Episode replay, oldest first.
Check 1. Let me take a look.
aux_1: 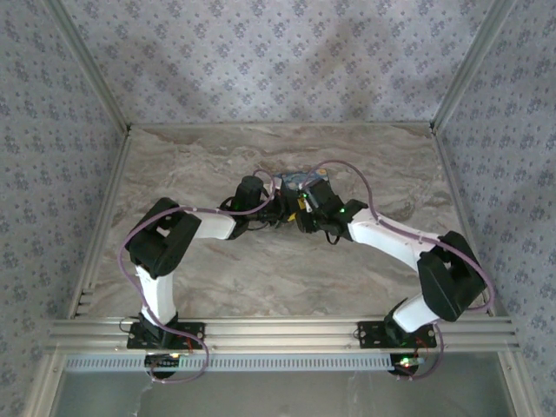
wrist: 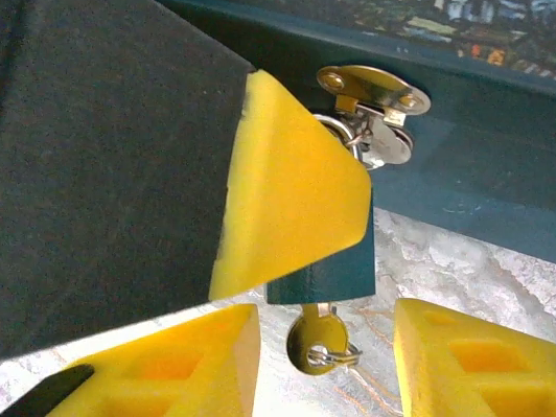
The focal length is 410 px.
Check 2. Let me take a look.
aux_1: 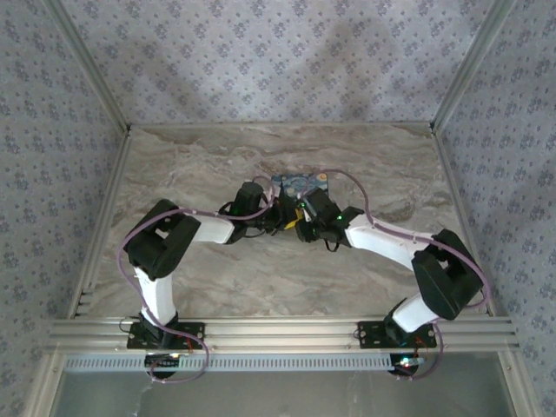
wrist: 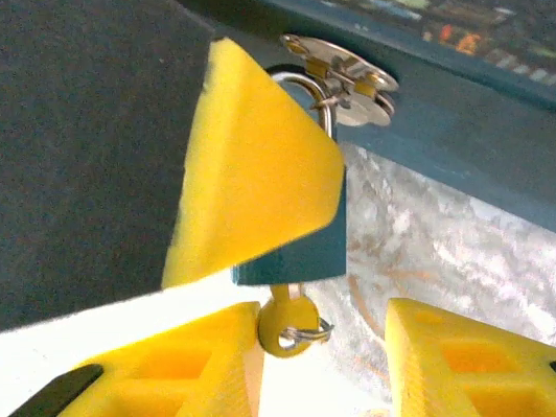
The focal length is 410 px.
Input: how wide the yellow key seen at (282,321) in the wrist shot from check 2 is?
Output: 1.3 centimeters.
